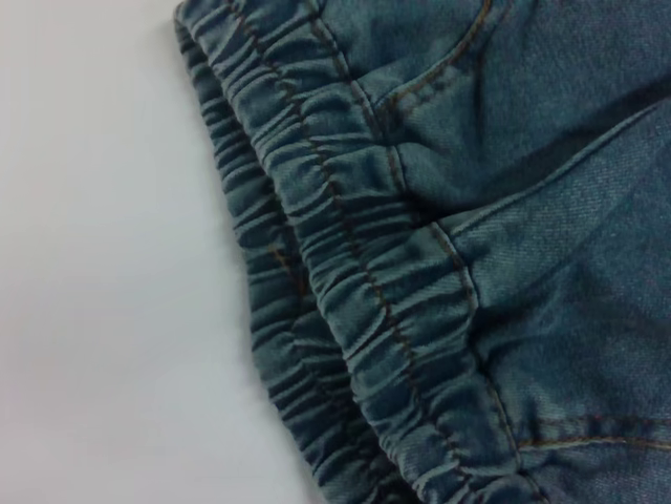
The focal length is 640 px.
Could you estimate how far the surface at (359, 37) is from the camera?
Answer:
About 22.8 centimetres.
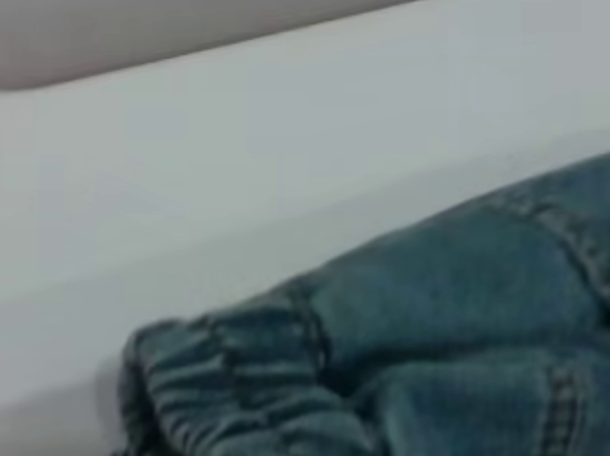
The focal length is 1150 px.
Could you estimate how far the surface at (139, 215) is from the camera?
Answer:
About 34.2 centimetres.
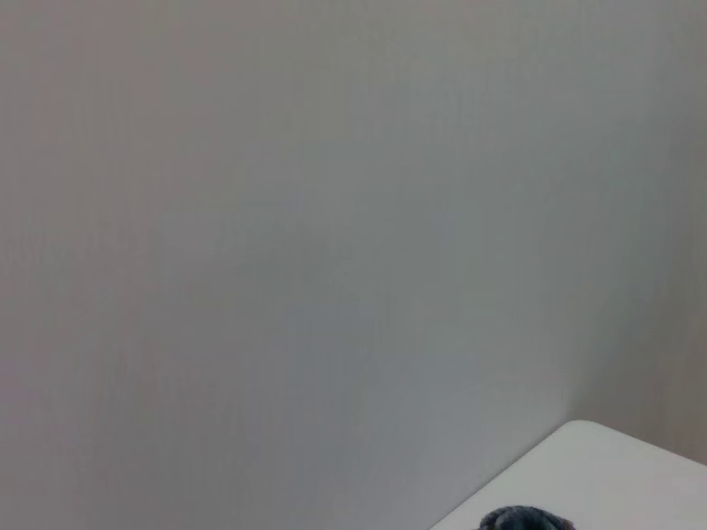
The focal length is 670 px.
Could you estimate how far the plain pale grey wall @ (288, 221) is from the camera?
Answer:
About 43.9 centimetres.
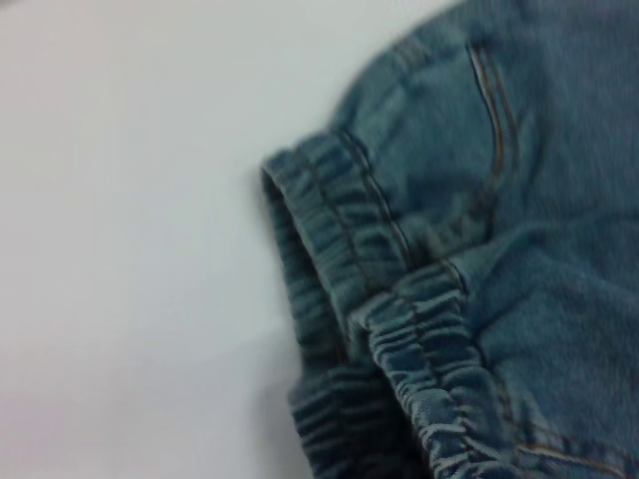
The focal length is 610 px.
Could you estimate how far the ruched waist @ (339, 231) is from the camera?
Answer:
About 27.9 centimetres.
